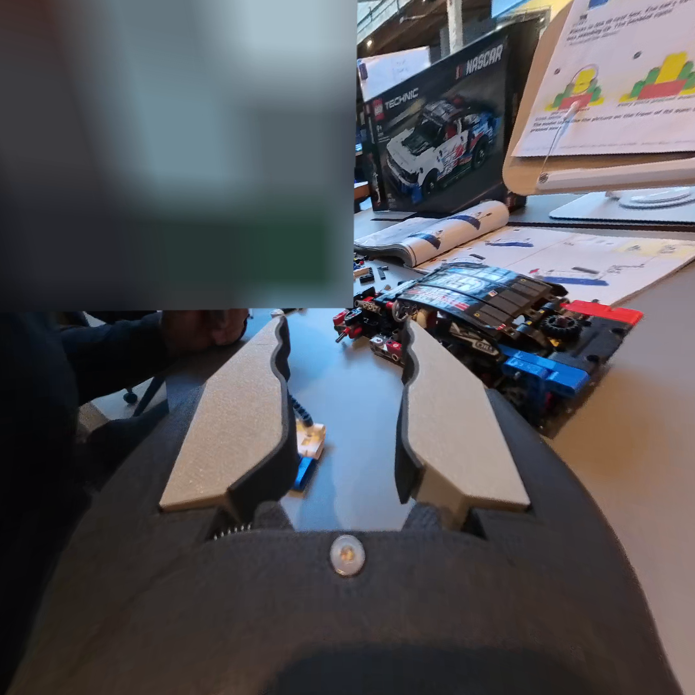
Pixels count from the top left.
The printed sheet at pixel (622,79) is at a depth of 361 millimetres.
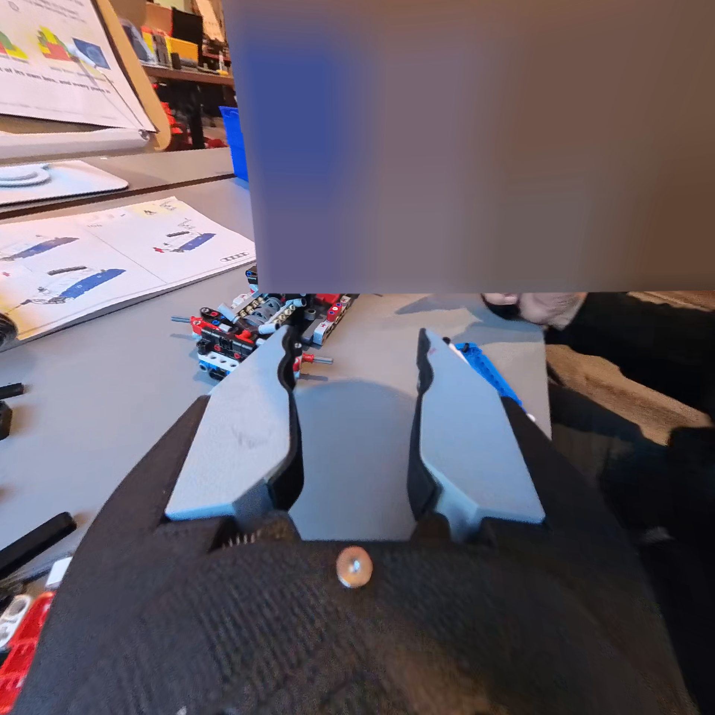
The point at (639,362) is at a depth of 333 millimetres.
